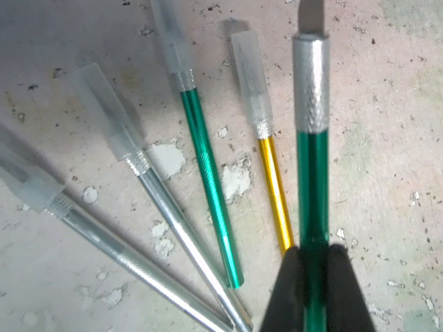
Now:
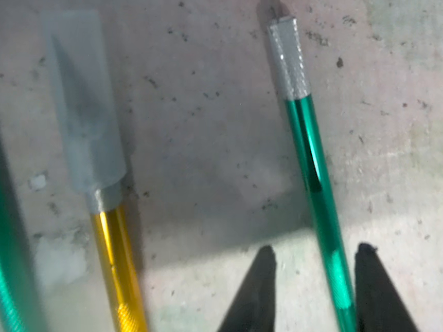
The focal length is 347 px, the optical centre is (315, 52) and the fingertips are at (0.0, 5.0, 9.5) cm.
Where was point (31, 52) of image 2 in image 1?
[218, 58]
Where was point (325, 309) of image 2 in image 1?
[386, 195]
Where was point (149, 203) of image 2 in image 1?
[282, 137]
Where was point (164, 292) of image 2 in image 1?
[293, 194]
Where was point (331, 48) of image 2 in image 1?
[367, 34]
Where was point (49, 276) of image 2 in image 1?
[230, 190]
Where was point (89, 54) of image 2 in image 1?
[248, 54]
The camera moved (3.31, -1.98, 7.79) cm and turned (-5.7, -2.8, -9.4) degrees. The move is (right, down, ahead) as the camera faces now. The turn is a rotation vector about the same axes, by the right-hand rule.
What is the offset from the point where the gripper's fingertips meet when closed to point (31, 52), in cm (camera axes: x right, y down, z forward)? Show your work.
Same point in image 1: (218, 58)
Lens distortion: small
Without the rotation = (218, 58) rotated by (5.7, 2.8, 9.4) degrees = (239, 9)
Shift in x = 239 − 31 = 208 px
Pixels from centre = 239 − 315 = -76 px
Depth = (focal length × move right − pixels from centre × move ahead) / shift = (347 × 3.31 − (-76) × 7.79) / 208 = (1148.57 − (-592.04)) / 208 = 1740.61 / 208 = 8.4 cm
Right of the camera = (x − centre x) × depth / focal length = (31 − 315) × 8.4 / 347 = -6.9 cm
Down from the camera = (y − centre y) × depth / focal length = (52 − 52) × 8.4 / 347 = 0.0 cm
Offset = (right, down, depth) − fingertips = (-6.9, 0.0, 8.4) − (0.0, 5.0, 9.5) = (-6.9, -5.0, -1.1) cm
Between the fingers? no
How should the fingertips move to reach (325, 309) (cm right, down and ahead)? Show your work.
Same point in image 1: (386, 195)
Lens distortion: small
Without the rotation = (386, 195) rotated by (5.7, 2.8, 9.4) degrees = (380, 168)
Shift in y = 168 − 309 = -141 px
Pixels from centre = 168 − 52 = 116 px
Depth = (focal length × move down − pixels from centre × move ahead) / shift = (347 × (-1.98) − 116 × 7.79) / (-141) = (-687.06 − 903.64) / (-141) = -1590.7 / (-141) = 11.3 cm
Right of the camera ≈ 0.3 cm
Down from the camera ≈ 7.8 cm
Offset = (right, down, depth) − fingertips = (0.3, 7.8, 11.3) − (0.0, 5.0, 9.5) = (0.3, 2.8, 1.8) cm
Between the fingers? no
